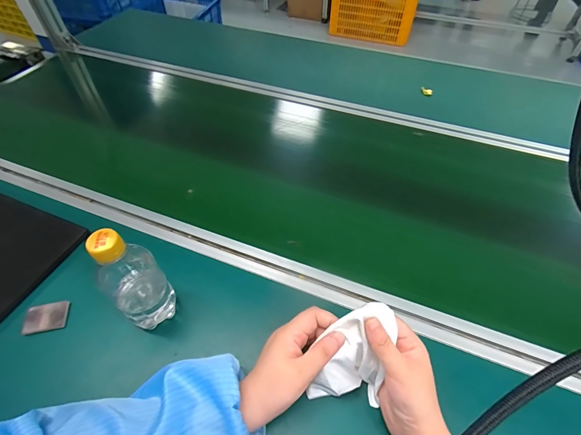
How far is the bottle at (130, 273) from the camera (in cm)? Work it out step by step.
Edge pixels: (100, 228), (159, 324)
Physical size ≈ 12.5 cm
Apparent size = √((159 - 100)² + (324 - 228)²) = 113 px
Focal length ≈ 320 px
Depth = focal length · physical size / apparent size = 320 · 12.5 / 113 = 35.4 cm
